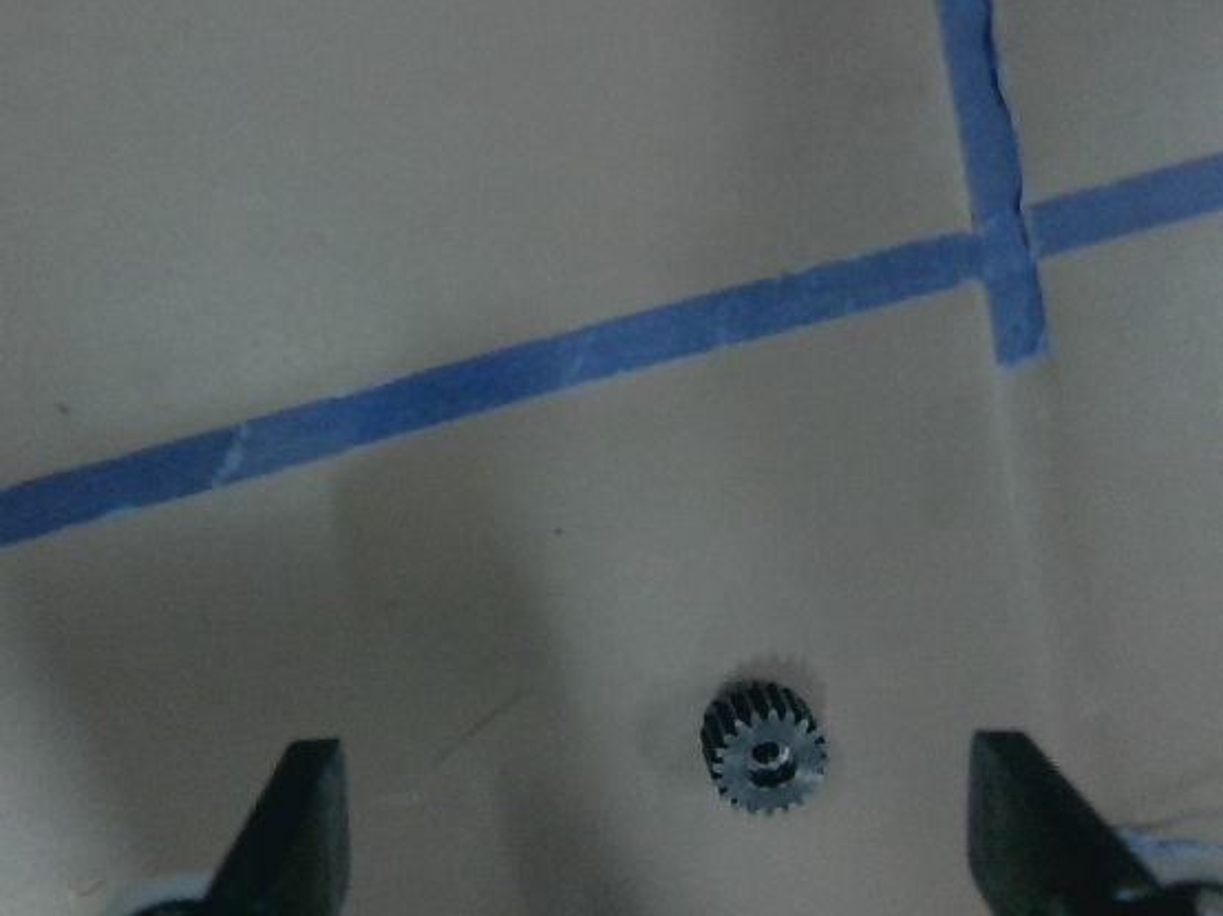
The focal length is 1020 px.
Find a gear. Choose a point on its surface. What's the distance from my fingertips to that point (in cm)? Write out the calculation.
Where the fingertips would meet: at (650, 757), depth ≈ 16.0 cm
Gear: at (764, 744), depth ≈ 19.0 cm
Ahead = object depth - fingertip depth = 19.0 - 16.0 = 3.0 cm
Right of the fingertips ≈ 2.4 cm
Down from the fingertips ≈ 0.9 cm
Straight-line distance = √(ahead² + right² + down²) = √(3.0² + 2.4² + 0.9²) = 3.9 cm
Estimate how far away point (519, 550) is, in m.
0.185
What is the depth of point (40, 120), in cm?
16.4
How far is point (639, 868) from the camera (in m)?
0.200
